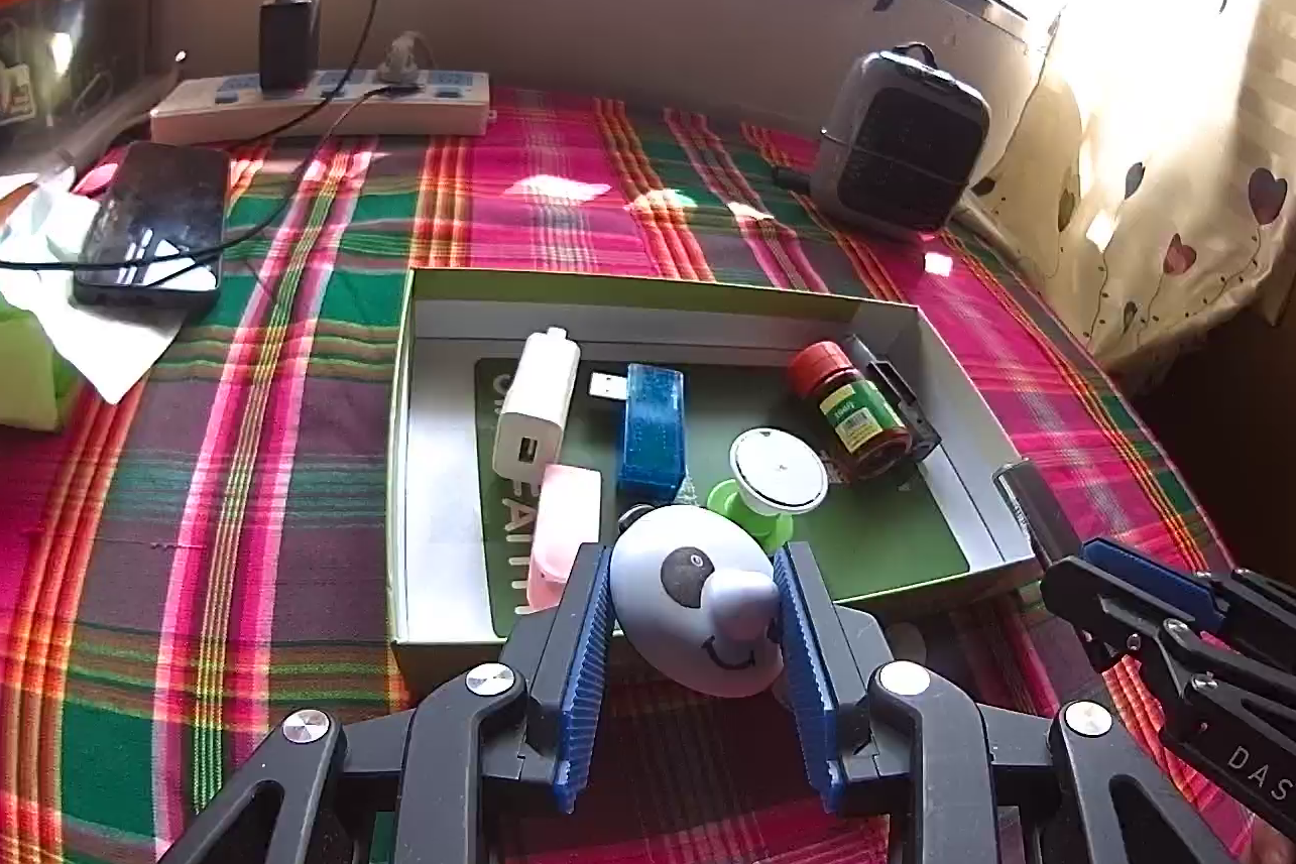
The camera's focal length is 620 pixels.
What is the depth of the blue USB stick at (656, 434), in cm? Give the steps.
Actual span ≈ 2.2 cm
Edge pixels: (623, 432), (684, 437)
Apparent span = √((684 − 623)² + (437 − 432)²) = 61 px
Distance from the camera = focal length × actual span ÷ apparent span = 620 × 2.2 ÷ 61 = 22.4 cm
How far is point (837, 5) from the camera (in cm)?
50.9
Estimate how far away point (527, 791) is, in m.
0.065
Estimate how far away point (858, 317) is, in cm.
29.8
